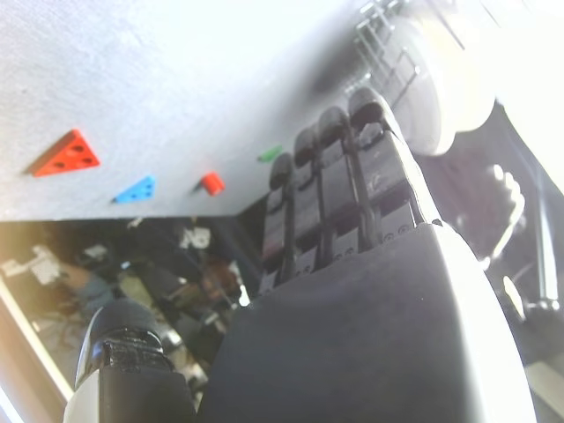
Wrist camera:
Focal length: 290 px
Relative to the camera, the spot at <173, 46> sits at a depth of 21.2 centimetres.
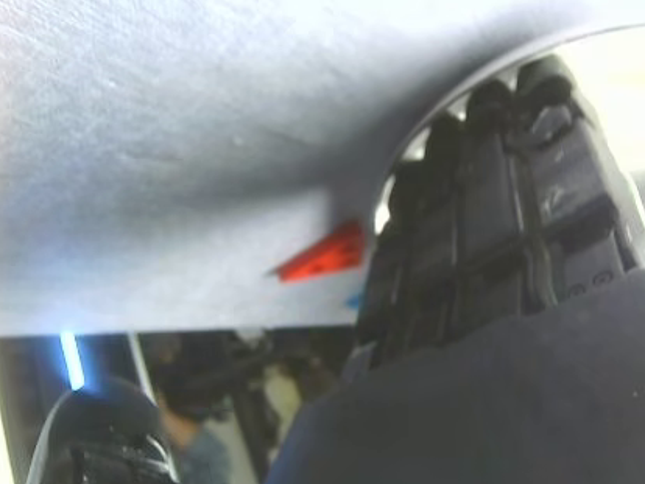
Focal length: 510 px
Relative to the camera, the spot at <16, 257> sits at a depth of 17.3 centimetres.
